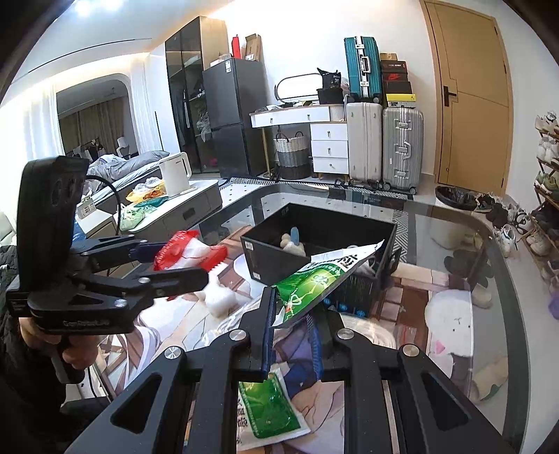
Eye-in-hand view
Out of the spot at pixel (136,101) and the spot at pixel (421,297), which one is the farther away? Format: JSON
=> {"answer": "spot at pixel (136,101)"}
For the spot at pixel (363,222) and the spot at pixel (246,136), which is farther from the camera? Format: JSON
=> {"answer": "spot at pixel (246,136)"}
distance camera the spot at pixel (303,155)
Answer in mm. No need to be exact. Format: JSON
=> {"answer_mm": 2025}
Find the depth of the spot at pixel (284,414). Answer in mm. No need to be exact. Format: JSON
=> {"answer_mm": 143}
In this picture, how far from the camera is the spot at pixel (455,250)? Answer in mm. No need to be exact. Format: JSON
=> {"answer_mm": 329}
